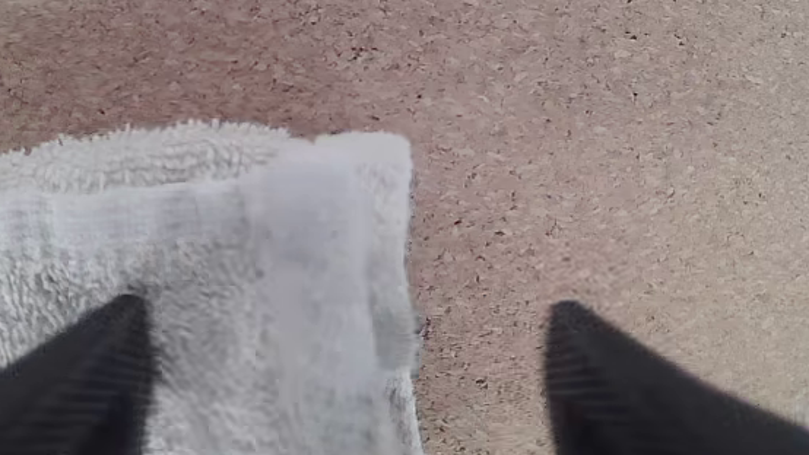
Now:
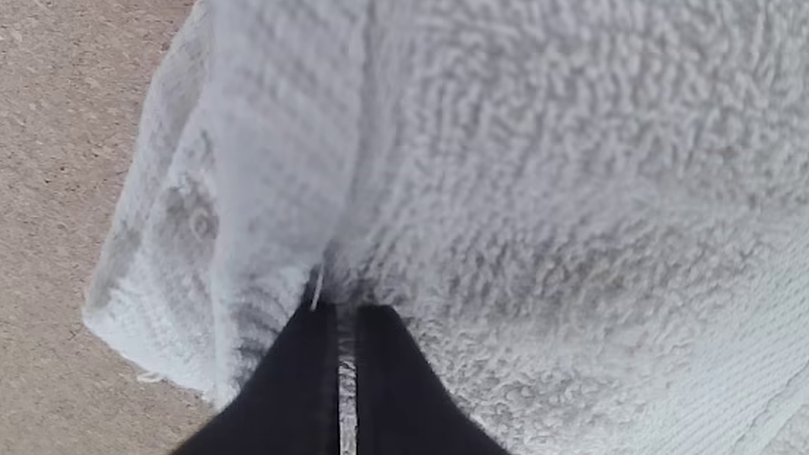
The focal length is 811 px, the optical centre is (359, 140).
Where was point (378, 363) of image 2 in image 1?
on the gripper
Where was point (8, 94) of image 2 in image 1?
out of view
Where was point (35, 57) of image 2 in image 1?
out of view
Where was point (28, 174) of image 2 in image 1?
out of view
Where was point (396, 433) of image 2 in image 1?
on the gripper
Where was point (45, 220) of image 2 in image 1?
out of view
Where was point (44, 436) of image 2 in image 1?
out of view
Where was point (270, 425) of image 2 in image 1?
on the gripper
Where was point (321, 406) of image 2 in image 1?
on the gripper
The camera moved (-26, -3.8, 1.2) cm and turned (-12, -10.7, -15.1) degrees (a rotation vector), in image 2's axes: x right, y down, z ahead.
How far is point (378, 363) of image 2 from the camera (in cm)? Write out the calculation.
In image 1: it moves with the camera, so can't triangulate
Estimated depth ≈ 7.3 cm
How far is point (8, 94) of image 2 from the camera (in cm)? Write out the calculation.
In image 1: out of view, so can't triangulate
Estimated depth ≈ 13.9 cm
